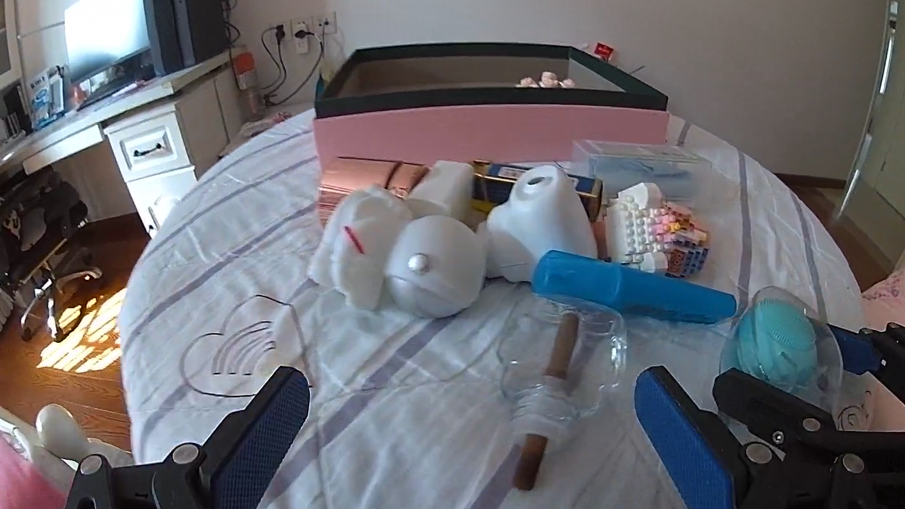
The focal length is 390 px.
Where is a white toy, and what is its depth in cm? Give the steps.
Pixel: (430, 260)
Endpoints: (325, 229), (478, 293)
Apparent size = √((478 − 325)² + (293 − 229)²) = 166 px
True size ≈ 6.8 cm
Distance = focal length × true size ÷ apparent size = 390 × 6.8 ÷ 166 = 16.0 cm
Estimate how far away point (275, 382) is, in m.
0.091
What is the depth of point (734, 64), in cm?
144.5
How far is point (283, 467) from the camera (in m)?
0.110
